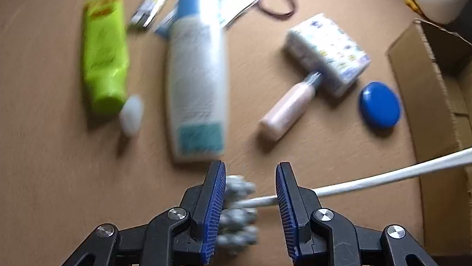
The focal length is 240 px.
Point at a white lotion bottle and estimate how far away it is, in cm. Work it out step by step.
Location: (197, 85)
Opposite edges: (167, 77), (228, 77)
Span in pixels = 228 − 167 = 61 px
True span ≈ 4.7 cm
Distance = focal length × true span ÷ span in pixels = 240 × 4.7 ÷ 61 = 18.5 cm
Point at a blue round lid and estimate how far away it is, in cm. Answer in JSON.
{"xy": [379, 104], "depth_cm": 21.3}
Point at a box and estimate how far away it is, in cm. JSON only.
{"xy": [457, 101], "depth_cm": 26.2}
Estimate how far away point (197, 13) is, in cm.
19.2
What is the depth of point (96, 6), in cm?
20.8
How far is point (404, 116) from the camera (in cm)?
23.1
